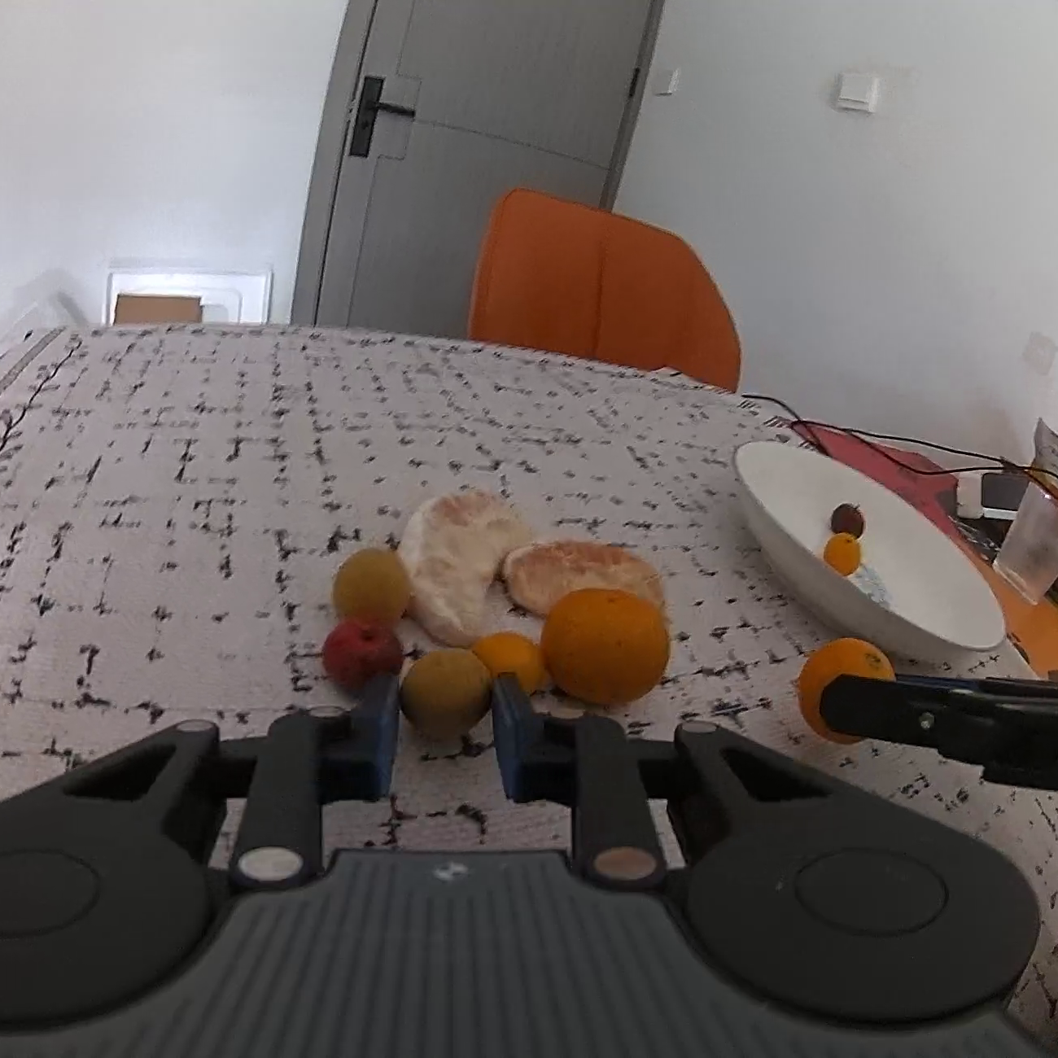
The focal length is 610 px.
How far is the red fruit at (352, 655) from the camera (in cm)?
18.5
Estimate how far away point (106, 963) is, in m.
0.039
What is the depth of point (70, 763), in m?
0.134
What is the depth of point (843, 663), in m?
0.171
